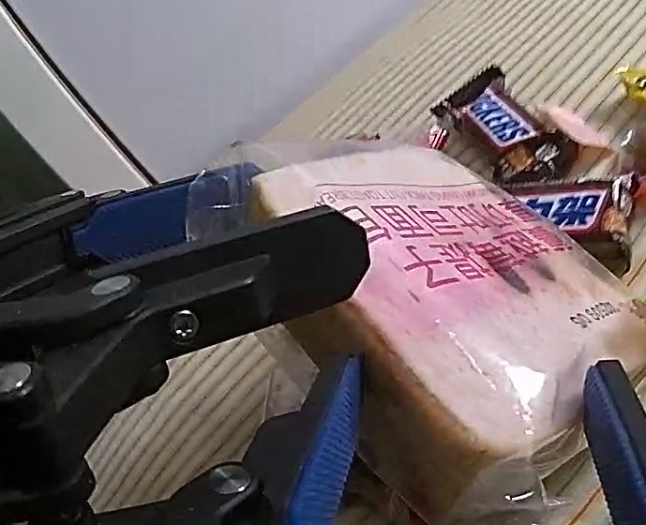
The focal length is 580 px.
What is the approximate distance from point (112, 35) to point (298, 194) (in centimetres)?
25.1

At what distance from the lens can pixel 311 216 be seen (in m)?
0.105

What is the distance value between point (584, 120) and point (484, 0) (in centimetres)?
15.9

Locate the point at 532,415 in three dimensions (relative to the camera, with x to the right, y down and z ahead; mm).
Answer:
(38, 29, 100)

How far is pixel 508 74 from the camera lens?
11.51 inches

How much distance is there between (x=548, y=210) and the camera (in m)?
0.200

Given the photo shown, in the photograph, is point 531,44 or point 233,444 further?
point 531,44

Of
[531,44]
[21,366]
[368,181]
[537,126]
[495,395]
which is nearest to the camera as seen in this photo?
[21,366]

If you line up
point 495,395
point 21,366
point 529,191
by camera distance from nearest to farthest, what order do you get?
point 21,366 → point 495,395 → point 529,191

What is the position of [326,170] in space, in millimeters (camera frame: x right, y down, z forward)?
(1, -23, 145)

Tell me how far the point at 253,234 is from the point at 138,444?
8.20 inches

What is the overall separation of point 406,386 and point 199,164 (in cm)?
31.8

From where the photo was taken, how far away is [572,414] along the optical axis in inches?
4.02

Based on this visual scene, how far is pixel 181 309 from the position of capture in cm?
9.0

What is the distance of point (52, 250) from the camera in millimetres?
144

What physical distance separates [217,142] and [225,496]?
0.342 meters

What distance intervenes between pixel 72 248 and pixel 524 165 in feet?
0.596

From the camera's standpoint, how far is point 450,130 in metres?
0.278

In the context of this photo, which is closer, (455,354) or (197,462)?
(455,354)

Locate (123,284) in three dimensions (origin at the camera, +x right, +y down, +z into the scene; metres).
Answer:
(-0.031, 0.004, 0.086)

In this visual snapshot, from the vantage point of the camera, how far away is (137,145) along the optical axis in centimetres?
36.3

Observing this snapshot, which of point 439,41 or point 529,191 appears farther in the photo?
point 439,41

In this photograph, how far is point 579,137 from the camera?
8.85 inches
